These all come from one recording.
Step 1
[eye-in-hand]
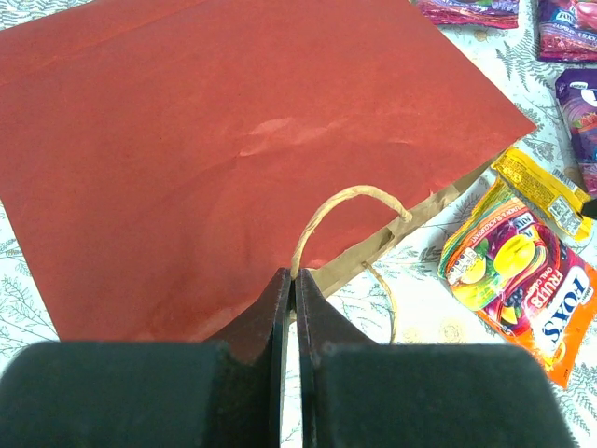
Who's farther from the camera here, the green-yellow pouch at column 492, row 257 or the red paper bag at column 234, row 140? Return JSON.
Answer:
{"value": "green-yellow pouch"}
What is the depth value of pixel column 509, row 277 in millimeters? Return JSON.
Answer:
{"value_mm": 353}
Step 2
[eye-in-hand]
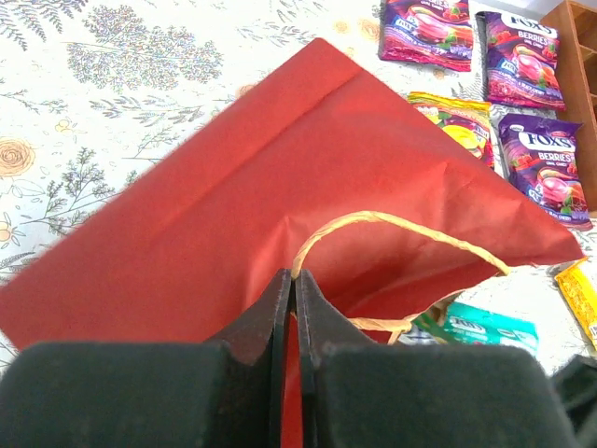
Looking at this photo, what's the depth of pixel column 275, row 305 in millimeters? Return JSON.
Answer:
{"value_mm": 100}
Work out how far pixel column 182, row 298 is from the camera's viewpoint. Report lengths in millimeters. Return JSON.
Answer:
{"value_mm": 207}
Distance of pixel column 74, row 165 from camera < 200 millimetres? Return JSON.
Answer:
{"value": false}
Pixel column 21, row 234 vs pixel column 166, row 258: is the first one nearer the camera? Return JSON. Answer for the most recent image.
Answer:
{"value": false}
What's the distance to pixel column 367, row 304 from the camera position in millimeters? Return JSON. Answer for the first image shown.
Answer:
{"value_mm": 349}
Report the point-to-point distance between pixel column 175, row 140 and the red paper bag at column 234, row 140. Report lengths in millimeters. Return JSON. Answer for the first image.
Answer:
{"value_mm": 34}
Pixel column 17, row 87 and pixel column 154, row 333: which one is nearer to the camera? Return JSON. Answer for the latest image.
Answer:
{"value": "pixel column 154, row 333"}
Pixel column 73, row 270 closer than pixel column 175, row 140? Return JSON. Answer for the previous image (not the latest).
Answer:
{"value": true}
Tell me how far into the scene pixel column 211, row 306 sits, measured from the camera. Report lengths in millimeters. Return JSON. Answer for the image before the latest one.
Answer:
{"value_mm": 183}
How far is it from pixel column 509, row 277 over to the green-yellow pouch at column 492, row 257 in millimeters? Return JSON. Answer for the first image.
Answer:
{"value_mm": 26}
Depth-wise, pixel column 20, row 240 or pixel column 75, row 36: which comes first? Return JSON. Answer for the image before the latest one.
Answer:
{"value": "pixel column 20, row 240"}
